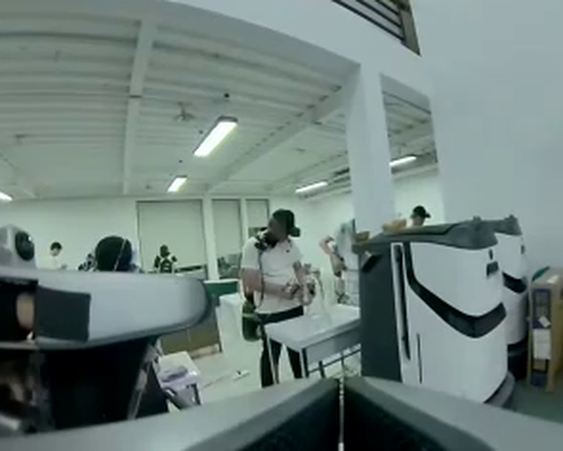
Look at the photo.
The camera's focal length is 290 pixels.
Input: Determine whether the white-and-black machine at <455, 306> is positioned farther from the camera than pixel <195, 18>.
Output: no
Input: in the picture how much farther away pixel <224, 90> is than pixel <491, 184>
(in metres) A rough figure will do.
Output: roughly 0.8 meters
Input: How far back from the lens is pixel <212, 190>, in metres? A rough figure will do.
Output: roughly 6.0 meters
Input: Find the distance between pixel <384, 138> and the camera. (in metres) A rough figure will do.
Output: roughly 2.0 meters
